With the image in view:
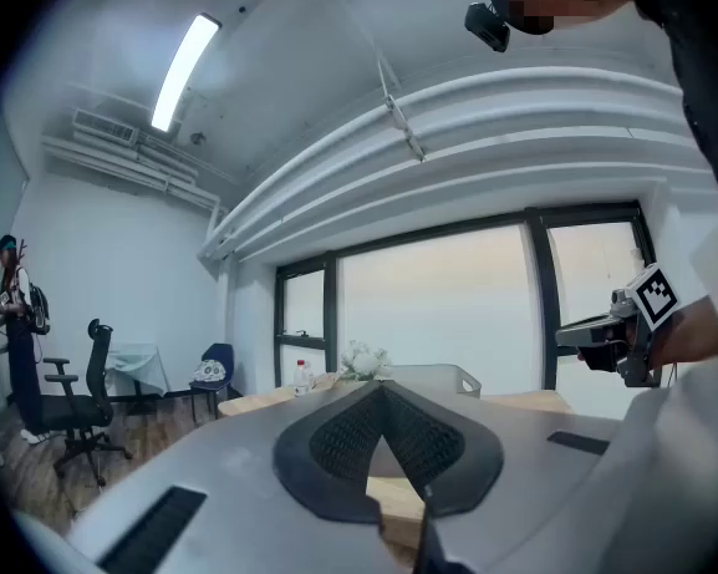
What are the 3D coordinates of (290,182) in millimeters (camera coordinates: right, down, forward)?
(-449, -671, 1101)

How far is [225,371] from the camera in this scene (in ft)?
6.072

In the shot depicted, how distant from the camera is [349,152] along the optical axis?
97.2 centimetres

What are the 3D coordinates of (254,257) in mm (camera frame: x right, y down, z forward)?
(-1289, -366, 2173)

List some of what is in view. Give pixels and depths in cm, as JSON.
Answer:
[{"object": "flowers", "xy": [363, 360], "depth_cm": 47.2}]

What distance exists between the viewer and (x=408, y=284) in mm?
1384

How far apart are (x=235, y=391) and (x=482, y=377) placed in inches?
115.05

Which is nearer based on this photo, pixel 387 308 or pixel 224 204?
pixel 387 308

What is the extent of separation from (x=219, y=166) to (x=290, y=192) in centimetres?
194.2

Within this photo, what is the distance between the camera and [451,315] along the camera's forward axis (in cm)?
117.9

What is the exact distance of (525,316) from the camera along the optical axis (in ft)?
2.970

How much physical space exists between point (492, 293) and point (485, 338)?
0.970ft

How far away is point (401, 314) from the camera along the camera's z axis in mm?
1388

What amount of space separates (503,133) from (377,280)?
128.4 cm

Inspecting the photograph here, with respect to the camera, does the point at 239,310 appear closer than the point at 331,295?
No

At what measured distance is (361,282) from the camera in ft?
5.367

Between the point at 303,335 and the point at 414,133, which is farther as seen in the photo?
the point at 303,335

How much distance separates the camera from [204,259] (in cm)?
229.9
